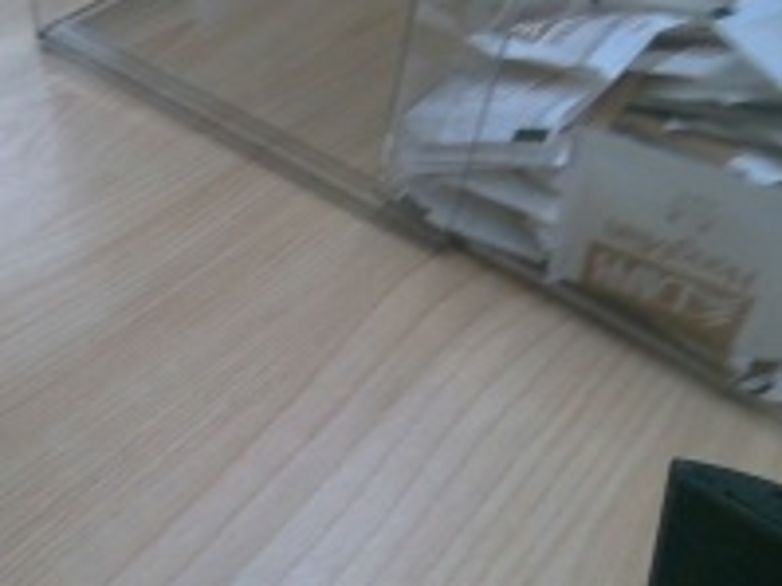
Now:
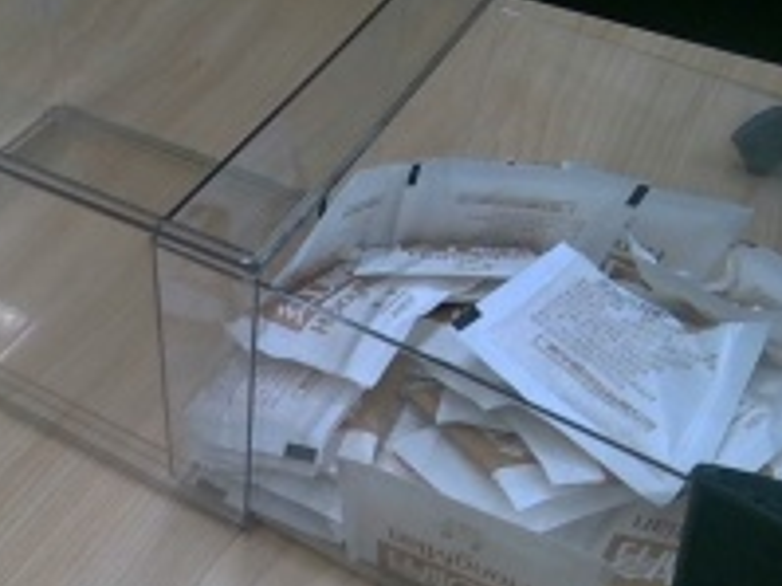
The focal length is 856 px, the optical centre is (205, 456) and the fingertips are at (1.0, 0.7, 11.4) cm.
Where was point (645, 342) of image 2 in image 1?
out of view
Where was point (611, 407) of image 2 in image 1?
out of view
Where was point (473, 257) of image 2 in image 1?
out of view
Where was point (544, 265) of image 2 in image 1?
out of view
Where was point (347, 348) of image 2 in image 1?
[588, 49]
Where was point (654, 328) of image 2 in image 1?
out of view
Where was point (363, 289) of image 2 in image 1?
[598, 15]
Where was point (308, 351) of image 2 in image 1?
[547, 53]
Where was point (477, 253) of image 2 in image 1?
out of view
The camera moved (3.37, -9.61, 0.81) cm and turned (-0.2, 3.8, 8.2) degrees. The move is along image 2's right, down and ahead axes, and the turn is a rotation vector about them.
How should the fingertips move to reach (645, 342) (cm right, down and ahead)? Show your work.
Match in image 1: out of view, so can't triangulate
Estimated depth ~ 21.4 cm
Right of the camera = (x - centre x) * depth / focal length = (645 - 205) * 21.4 / 856 = 11.0 cm
Down from the camera = (y - centre y) * depth / focal length = (342 - 456) * 21.4 / 856 = -2.9 cm
Offset = (right, down, depth) - fingertips = (11.0, -2.9, 21.4) - (1.0, 0.7, 11.4) = (10.0, -3.6, 10.0) cm
Would closing now pinch that exact spot? no
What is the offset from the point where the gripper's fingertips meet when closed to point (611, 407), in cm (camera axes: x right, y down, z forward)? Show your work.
Match in image 1: out of view, so can't triangulate
Estimated depth ~ 20.3 cm
Right of the camera = (x - centre x) * depth / focal length = (611 - 205) * 20.3 / 856 = 9.6 cm
Down from the camera = (y - centre y) * depth / focal length = (407 - 456) * 20.3 / 856 = -1.2 cm
Offset = (right, down, depth) - fingertips = (9.6, -1.2, 20.3) - (1.0, 0.7, 11.4) = (8.6, -1.9, 8.9) cm
Would closing now pinch that exact spot? no
